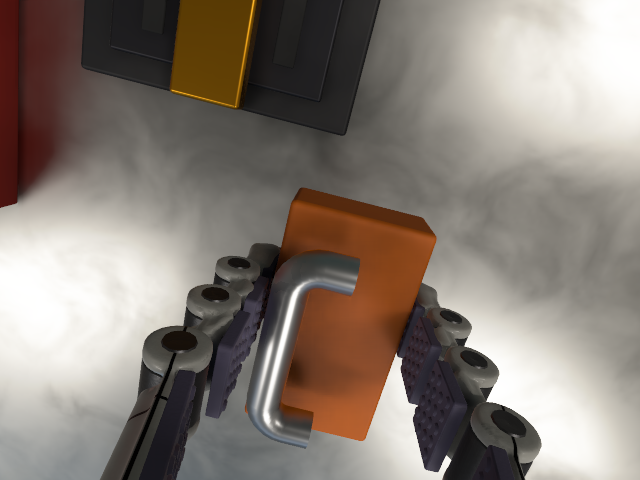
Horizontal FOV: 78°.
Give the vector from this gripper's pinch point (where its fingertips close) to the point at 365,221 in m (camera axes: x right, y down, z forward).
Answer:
(0.009, -0.032, -0.017)

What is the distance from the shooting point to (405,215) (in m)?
0.15

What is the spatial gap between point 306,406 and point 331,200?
80 millimetres

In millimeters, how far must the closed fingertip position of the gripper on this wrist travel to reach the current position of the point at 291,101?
100

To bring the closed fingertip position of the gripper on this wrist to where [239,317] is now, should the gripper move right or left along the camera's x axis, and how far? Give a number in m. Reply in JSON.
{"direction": "left", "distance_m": 0.028}

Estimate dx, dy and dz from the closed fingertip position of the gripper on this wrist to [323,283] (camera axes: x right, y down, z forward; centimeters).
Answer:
(-0.5, -1.3, -3.2)

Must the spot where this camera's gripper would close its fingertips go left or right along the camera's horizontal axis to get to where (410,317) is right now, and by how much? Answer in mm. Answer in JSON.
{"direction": "right", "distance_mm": 26}

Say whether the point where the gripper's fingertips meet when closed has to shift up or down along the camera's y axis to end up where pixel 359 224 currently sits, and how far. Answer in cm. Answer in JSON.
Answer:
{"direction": "up", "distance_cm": 3.1}

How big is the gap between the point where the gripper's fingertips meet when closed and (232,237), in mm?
128

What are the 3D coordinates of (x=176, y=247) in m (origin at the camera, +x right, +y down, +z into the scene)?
(-0.094, 0.005, 0.261)

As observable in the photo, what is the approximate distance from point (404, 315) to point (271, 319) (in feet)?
0.16

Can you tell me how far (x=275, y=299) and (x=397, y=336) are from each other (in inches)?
1.98

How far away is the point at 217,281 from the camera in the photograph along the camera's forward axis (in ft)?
0.43

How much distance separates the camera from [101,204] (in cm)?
25.6

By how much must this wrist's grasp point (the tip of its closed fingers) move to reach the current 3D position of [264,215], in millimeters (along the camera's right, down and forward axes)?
(-41, -41, 102)

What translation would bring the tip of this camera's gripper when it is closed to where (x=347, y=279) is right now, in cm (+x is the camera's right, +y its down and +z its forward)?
(0.2, -1.4, -3.3)

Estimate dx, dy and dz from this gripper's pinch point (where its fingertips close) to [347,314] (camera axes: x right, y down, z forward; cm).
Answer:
(0.3, 0.1, -0.6)

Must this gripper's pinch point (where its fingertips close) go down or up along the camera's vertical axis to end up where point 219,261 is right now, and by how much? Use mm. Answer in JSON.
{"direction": "up", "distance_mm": 18}

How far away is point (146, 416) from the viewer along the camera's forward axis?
0.231ft

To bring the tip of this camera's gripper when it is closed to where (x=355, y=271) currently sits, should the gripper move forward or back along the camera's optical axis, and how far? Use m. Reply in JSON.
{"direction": "back", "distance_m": 0.033}
